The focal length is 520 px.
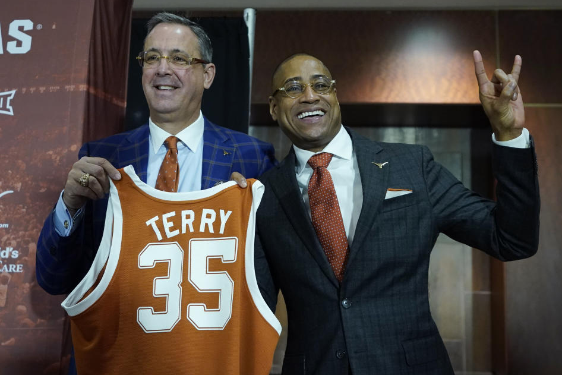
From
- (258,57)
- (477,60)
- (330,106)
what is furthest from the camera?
(258,57)

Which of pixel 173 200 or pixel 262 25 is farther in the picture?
pixel 262 25

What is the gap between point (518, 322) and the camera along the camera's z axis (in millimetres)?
3749

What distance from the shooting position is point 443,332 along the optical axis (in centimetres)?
417

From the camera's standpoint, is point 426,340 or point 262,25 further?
point 262,25

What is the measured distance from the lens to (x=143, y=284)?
1.43 metres

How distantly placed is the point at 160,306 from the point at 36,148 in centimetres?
74

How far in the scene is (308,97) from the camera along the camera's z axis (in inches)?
67.9

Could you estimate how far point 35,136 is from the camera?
68.6 inches

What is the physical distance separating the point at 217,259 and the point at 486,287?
3.34 m

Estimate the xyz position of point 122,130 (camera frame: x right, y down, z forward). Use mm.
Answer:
(-623, -225, 2066)

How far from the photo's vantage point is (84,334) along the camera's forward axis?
140cm

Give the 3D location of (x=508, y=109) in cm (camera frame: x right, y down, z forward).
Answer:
(58, -20, 133)

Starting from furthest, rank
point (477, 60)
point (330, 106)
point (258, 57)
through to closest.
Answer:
point (258, 57), point (330, 106), point (477, 60)

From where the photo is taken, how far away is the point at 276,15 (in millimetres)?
4054

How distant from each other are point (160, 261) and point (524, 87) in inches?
133

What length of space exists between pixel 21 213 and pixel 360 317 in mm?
1137

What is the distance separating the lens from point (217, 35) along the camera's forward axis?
3.60 meters

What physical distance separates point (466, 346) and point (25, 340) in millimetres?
3475

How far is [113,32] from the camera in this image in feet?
6.50

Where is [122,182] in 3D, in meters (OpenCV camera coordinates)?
(-0.44, -0.01, 1.47)

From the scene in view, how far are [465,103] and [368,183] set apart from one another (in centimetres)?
260
